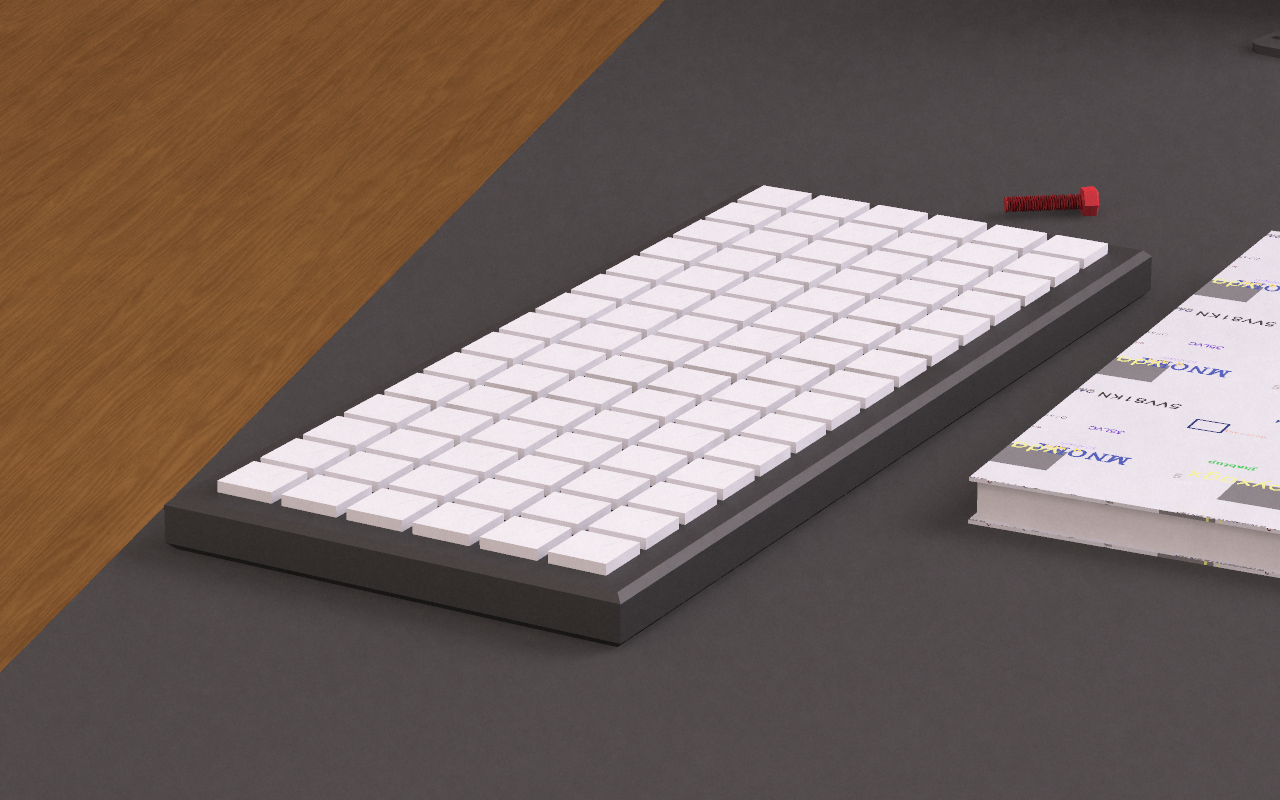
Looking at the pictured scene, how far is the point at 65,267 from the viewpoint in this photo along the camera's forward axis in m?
3.73

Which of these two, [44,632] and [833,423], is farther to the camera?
[833,423]

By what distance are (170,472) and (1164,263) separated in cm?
196.1

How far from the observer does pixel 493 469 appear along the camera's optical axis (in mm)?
1204

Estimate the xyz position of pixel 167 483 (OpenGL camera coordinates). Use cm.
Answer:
(-32.1, -5.7, -329.1)

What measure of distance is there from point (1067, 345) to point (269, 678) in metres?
0.31

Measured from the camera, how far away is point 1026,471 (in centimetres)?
121.4

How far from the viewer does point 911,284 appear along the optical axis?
1.34 m

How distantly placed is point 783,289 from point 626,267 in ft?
0.16

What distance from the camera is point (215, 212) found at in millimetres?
3863

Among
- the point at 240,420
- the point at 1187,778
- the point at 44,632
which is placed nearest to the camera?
the point at 1187,778

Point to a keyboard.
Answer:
[661,412]

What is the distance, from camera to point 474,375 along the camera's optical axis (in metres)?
1.27

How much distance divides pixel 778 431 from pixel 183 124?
290.6 cm

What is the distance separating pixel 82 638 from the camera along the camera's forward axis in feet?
3.75

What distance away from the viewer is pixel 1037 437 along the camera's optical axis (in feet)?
4.06

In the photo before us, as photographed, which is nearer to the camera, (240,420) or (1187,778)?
(1187,778)

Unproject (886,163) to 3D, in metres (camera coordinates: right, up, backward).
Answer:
(0.076, 0.073, -1.503)
